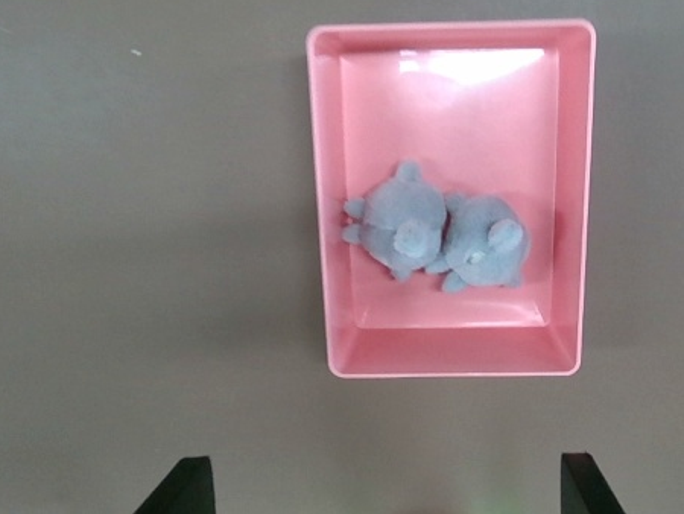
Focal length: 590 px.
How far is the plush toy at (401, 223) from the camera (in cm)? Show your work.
Real size ≈ 9.1 cm
Opposite edges: (366, 249), (441, 194)
Apparent size = √((441 − 366)² + (249 − 194)²) = 93 px
Depth = focal length × real size ÷ apparent size = 590 × 9.1 ÷ 93 = 57.7 cm
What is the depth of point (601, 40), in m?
0.575
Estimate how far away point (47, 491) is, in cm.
73.2
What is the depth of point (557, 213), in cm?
61.1
